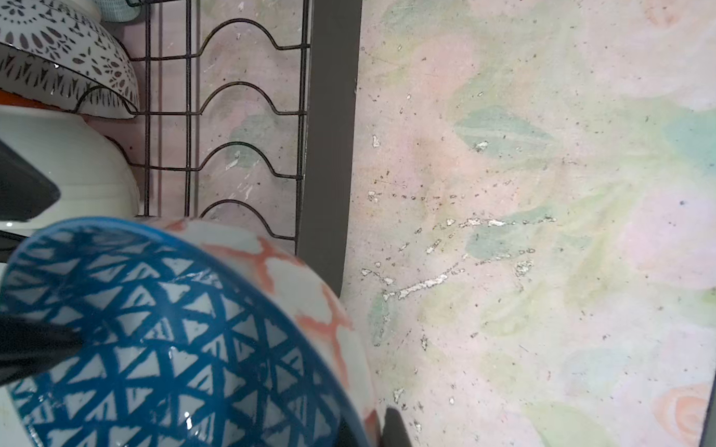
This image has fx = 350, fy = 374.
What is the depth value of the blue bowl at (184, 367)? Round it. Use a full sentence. The blue bowl at (184, 367) lies at roughly 14 centimetres from the camera.
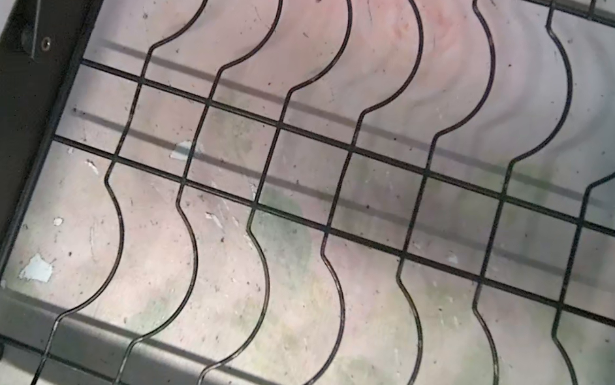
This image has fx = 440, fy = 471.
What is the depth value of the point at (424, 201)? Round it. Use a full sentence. The point at (424, 201) lies at roughly 22 centimetres from the camera.
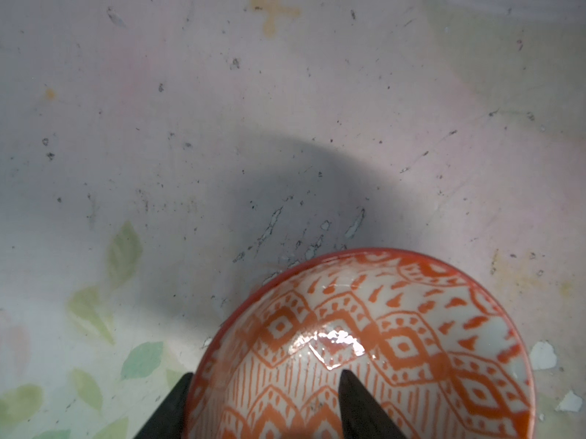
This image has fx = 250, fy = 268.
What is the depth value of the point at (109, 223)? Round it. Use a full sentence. The point at (109, 223) lies at roughly 11 centimetres from the camera.
